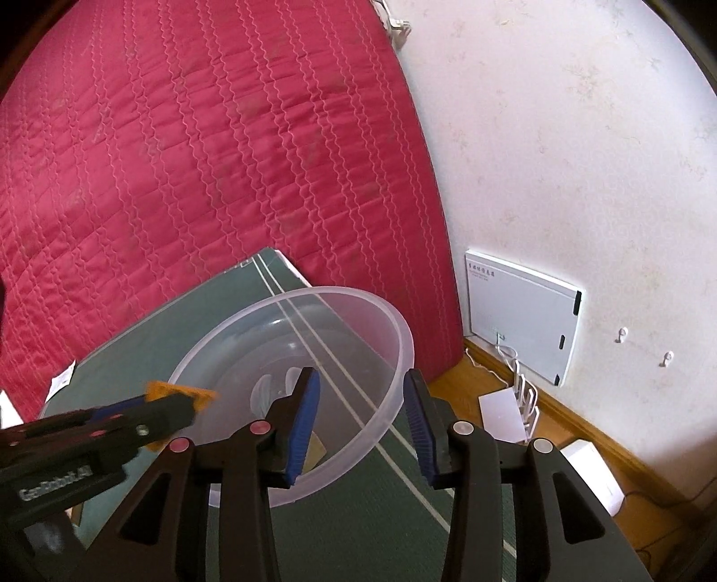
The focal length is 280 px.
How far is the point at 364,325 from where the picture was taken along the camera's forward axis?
0.823ft

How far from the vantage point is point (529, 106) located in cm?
37.6

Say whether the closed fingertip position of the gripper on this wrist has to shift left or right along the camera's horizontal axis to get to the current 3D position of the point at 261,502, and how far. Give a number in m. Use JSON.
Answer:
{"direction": "left", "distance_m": 0.024}

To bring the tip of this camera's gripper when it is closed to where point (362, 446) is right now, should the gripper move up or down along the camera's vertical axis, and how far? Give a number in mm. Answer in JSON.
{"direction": "down", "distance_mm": 35}

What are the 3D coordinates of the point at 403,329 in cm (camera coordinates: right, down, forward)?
(3.2, 1.9, 19.6)

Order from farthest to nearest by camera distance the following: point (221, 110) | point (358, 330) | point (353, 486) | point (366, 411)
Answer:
point (221, 110), point (358, 330), point (366, 411), point (353, 486)

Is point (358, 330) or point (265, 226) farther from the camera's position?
point (265, 226)

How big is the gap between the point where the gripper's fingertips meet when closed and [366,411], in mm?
66

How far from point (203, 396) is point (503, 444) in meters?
0.150

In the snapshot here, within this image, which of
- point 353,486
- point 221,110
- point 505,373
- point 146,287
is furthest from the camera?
point 505,373

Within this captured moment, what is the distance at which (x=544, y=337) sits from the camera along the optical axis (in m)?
0.639

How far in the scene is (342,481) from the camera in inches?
5.56

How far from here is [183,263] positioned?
0.535 metres

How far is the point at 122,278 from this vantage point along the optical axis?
46.9cm

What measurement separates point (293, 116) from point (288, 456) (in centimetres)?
67.0

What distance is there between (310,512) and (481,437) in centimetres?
12.0

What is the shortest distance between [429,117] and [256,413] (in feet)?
2.634

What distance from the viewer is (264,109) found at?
48.8 cm

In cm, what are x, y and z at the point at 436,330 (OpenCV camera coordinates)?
(27.0, 9.7, 93.5)

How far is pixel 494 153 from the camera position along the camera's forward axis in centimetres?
53.4

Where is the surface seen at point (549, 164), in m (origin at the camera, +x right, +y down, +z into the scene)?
(0.395, -0.288, 0.420)

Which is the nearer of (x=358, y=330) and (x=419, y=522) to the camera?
(x=419, y=522)

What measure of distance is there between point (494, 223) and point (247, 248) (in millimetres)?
630

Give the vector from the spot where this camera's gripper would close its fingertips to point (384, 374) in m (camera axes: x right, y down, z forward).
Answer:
(0.019, 0.019, 0.078)

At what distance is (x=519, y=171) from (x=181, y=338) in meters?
0.745

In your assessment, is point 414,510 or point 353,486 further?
point 353,486

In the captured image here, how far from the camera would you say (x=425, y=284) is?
0.844 m
